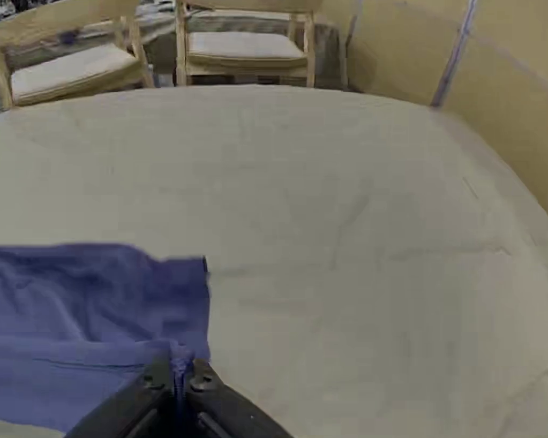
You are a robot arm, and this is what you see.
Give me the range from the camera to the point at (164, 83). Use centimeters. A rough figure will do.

About 155 cm.

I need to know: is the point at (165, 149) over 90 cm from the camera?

No.

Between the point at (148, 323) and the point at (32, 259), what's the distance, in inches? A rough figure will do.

About 6 in.

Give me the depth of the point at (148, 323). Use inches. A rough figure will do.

About 10 in.

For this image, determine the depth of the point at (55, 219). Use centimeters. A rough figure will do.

About 33 cm.

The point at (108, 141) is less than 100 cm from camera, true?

Yes.

